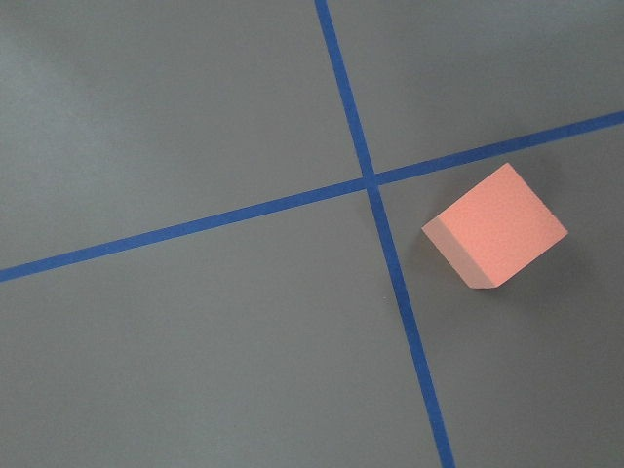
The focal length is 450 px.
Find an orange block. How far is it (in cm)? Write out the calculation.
Pixel: (494, 226)
Opposite edges: (451, 264), (538, 197)
Apparent size = √((538 - 451)² + (264 - 197)²) = 110 px
True size ≈ 7.9 cm
Distance from the camera = focal length × true size / apparent size = 450 × 7.9 / 110 = 32.3 cm
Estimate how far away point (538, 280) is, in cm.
35.7
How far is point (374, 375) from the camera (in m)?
0.36
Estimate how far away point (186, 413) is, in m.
0.37
